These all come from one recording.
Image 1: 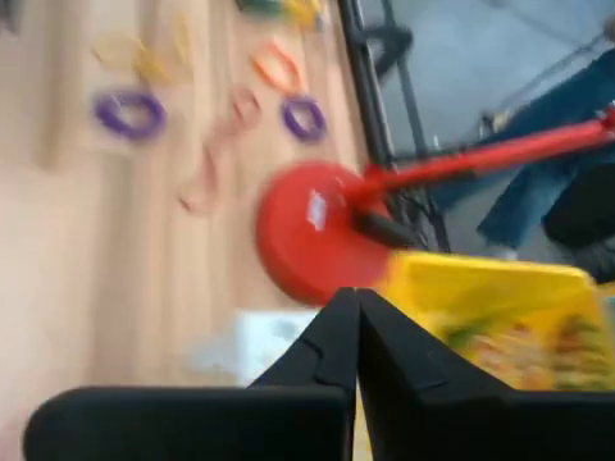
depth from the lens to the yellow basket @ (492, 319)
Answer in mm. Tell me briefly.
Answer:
Roughly 243 millimeters from the viewpoint.
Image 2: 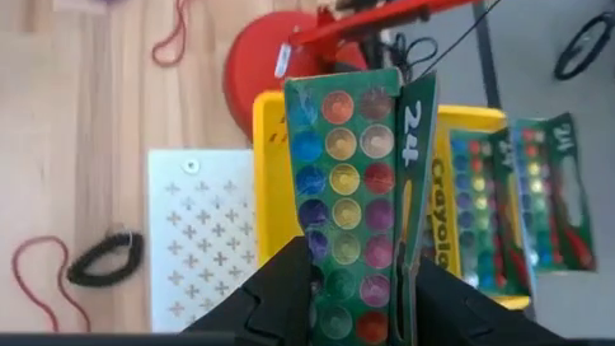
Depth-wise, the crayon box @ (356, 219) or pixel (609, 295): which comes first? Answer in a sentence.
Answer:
The closer one is the crayon box @ (356, 219).
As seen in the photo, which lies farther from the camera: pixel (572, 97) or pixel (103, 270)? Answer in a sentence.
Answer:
I think pixel (572, 97).
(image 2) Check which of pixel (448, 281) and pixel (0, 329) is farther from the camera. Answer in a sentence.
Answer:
Pixel (0, 329), it's more distant.
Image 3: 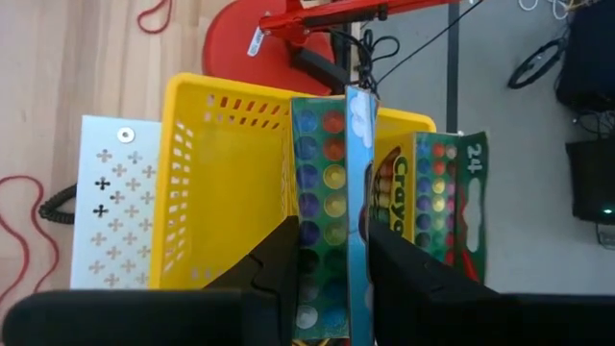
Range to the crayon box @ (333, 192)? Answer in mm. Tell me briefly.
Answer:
Roughly 92 millimeters.
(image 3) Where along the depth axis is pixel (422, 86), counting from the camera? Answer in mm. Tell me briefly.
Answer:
Looks like 1468 millimeters.
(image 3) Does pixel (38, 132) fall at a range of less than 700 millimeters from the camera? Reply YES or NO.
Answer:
YES
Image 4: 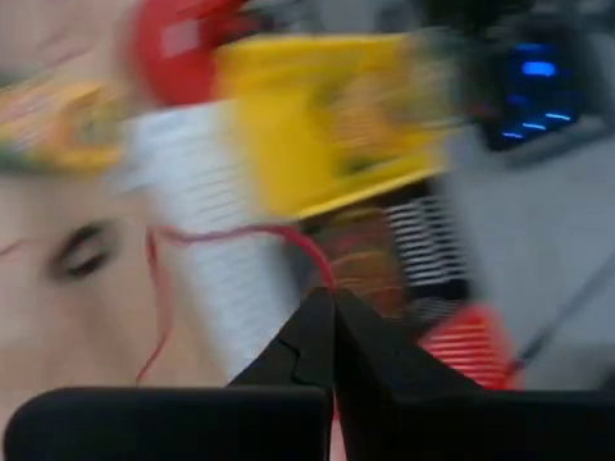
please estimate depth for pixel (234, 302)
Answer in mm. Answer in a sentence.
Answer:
I'd estimate 271 millimeters.
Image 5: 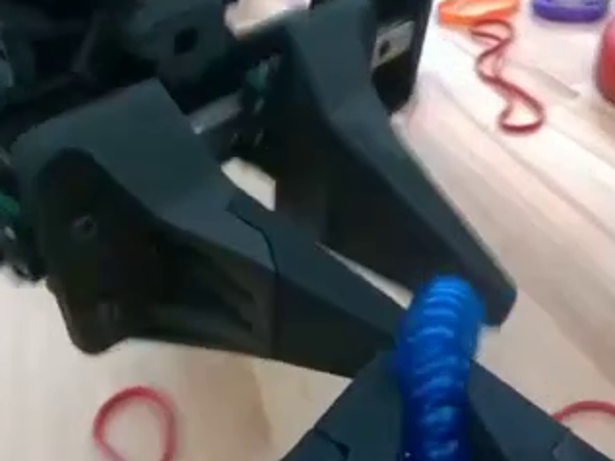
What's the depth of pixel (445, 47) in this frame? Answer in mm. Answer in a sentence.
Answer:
The depth is 421 millimeters.
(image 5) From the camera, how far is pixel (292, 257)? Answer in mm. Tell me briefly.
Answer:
Approximately 116 millimeters.
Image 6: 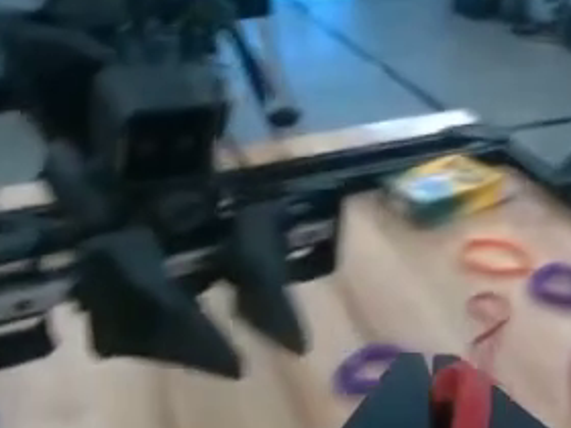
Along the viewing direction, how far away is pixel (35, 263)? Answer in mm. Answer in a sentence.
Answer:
That's 285 millimeters.
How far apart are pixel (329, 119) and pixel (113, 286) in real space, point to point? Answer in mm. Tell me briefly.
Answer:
Looks like 2956 millimeters.
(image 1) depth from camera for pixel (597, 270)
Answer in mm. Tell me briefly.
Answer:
Maybe 2090 millimeters.
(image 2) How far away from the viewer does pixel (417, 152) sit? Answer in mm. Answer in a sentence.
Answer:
The depth is 84 millimeters.
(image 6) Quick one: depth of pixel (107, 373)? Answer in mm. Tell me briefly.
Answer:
Roughly 469 millimeters from the viewpoint.
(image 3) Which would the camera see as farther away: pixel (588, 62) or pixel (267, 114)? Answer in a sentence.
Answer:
Pixel (588, 62) is farther.
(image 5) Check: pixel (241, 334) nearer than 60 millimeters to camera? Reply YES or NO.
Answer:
NO
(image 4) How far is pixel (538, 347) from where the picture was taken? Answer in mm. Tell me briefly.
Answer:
Roughly 2206 millimeters from the viewpoint.
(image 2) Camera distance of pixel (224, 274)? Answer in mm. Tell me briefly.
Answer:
Approximately 228 millimeters.
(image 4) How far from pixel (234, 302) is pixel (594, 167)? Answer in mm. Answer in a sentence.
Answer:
The distance is about 3242 millimeters.
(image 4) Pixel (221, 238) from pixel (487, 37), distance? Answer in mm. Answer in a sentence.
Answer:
The distance is about 2347 millimeters.
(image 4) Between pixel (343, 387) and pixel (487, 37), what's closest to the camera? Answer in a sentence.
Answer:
Pretty sure it's pixel (343, 387).
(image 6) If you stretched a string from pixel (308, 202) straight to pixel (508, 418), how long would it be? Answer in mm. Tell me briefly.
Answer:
273 millimeters
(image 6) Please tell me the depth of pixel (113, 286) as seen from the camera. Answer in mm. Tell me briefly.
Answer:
Roughly 278 millimeters from the viewpoint.
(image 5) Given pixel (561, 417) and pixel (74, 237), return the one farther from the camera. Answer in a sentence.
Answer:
Pixel (561, 417) is further away.
